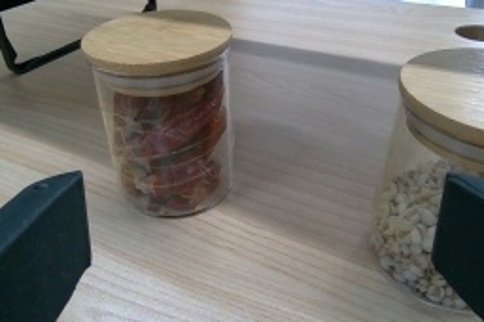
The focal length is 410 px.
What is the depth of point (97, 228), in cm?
20.8
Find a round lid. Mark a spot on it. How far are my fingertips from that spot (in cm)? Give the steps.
Where the fingertips would meet: pixel (256, 199), depth: about 11.2 cm
Round lid: pixel (159, 42), depth: about 17.6 cm
Forward = object depth - fingertip depth = 17.6 - 11.2 = 6.4 cm
Right of the fingertips: about -3.6 cm
Down from the fingertips: about -6.3 cm
Total distance = sqrt(forward^2 + right^2 + down^2) = sqrt(6.4^2 + (-3.6)^2 + (-6.3)^2) = 9.7 cm
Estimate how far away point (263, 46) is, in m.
0.397
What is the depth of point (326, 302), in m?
0.168
